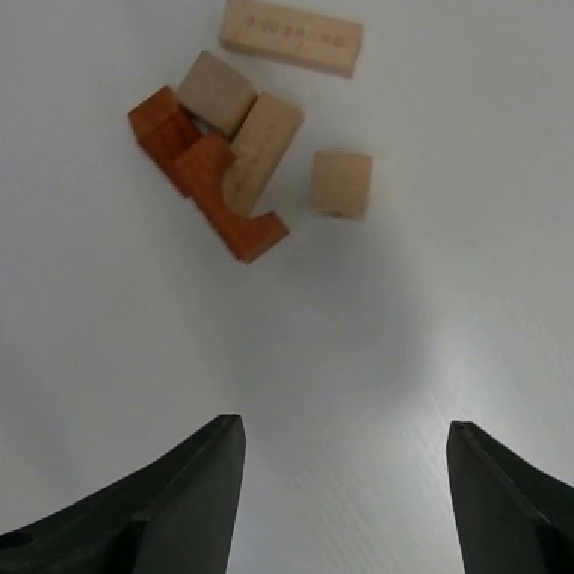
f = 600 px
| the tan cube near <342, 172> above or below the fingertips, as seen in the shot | above |
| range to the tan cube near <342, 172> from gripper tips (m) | 0.193 |
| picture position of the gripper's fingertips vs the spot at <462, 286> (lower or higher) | lower |
